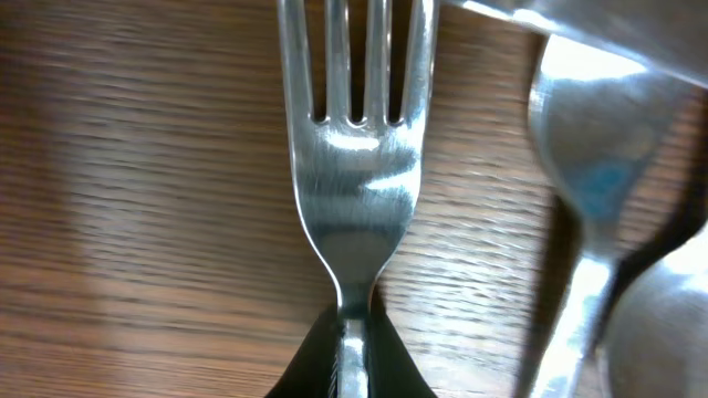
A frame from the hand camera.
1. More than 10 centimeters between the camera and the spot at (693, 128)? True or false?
False
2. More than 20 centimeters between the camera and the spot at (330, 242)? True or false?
False
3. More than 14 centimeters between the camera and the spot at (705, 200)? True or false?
False
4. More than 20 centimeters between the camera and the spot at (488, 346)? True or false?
False
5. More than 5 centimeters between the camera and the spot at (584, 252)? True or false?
True
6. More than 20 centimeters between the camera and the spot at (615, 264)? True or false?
False
